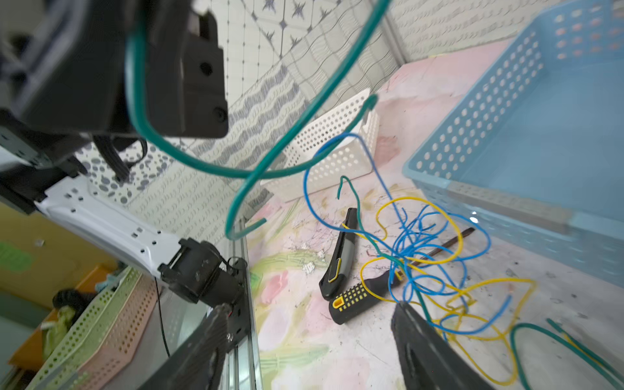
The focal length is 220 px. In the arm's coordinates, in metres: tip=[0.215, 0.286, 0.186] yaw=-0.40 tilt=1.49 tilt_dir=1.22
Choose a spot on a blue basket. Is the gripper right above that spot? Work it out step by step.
Blue basket: pixel (521, 157)
Going straight down, the gripper lands at: (310, 315)
Offset right in the picture ≈ 0.199 m
Offset up in the picture ≈ 0.191 m
Picture right, in the arm's axes = (cos(yaw), sin(yaw)) = (cos(-0.40), sin(-0.40)) = (0.921, -0.389)
Picture up, in the arm's axes = (-sin(yaw), cos(yaw)) = (0.389, 0.921)
Move = offset right · picture right + offset up · picture up = 0.199 · (0.921, -0.389) + 0.191 · (0.389, 0.921) = (0.258, 0.099) m
Goal = tip + move = (0.215, 0.286) + (0.258, 0.099) = (0.473, 0.385) m
Length of the move = √(0.258² + 0.099²) = 0.276 m
Lined up (within 0.02 m)? 0.276 ≥ 0.02, so no
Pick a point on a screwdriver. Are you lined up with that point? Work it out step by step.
Screwdriver: pixel (354, 301)
Going straight down, the gripper lands at: (310, 315)
Offset right in the picture ≈ -0.041 m (measured parallel to the ground, though from here the point appears right of the landing spot)
Offset up in the picture ≈ 0.100 m
Picture right, in the arm's axes = (cos(yaw), sin(yaw)) = (cos(-0.40), sin(-0.40)) = (0.921, -0.389)
Picture up, in the arm's axes = (-sin(yaw), cos(yaw)) = (0.389, 0.921)
Move = offset right · picture right + offset up · picture up = -0.041 · (0.921, -0.389) + 0.100 · (0.389, 0.921) = (0.001, 0.108) m
Goal = tip + move = (0.215, 0.286) + (0.001, 0.108) = (0.216, 0.394) m
Length of the move = √(0.001² + 0.108²) = 0.108 m
Lined up (within 0.02 m)? 0.108 ≥ 0.02, so no
